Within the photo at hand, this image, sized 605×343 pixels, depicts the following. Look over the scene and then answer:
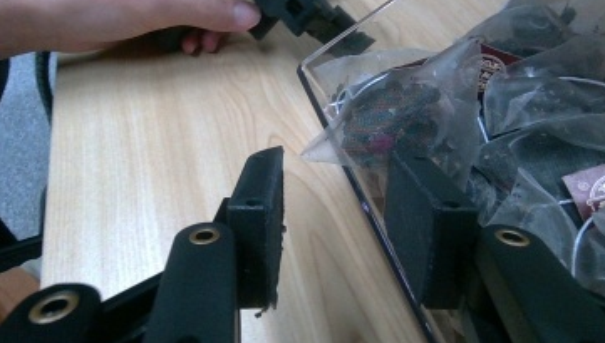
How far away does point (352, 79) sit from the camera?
5.83 inches

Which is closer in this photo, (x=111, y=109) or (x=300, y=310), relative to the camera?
(x=300, y=310)

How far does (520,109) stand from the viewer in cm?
11.7

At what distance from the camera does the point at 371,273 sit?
0.171m

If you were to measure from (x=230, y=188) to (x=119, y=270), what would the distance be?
66 millimetres

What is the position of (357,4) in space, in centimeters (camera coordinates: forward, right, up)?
(30.4, 4.7, 14.2)

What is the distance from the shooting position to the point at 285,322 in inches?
6.22

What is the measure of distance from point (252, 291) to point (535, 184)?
86 mm

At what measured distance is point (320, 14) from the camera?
203mm

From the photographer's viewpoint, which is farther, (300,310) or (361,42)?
(361,42)

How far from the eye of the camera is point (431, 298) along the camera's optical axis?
0.261 ft

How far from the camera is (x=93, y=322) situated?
0.055 metres

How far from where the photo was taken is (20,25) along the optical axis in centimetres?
20.3

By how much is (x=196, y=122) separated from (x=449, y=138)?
0.156 m

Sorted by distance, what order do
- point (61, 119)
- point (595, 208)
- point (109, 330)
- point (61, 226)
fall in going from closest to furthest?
point (109, 330) → point (595, 208) → point (61, 226) → point (61, 119)

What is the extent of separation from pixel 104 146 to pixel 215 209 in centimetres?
8.4

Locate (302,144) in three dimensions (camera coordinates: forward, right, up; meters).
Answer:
(0.215, 0.000, 0.016)

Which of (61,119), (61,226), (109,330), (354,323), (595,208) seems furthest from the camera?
(61,119)

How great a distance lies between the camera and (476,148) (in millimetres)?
121

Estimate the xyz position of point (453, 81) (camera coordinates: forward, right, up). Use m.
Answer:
(0.124, 0.052, 0.031)

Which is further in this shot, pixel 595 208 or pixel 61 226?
pixel 61 226

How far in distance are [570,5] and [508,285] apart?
12.4 centimetres

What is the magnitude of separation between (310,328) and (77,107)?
0.656 feet
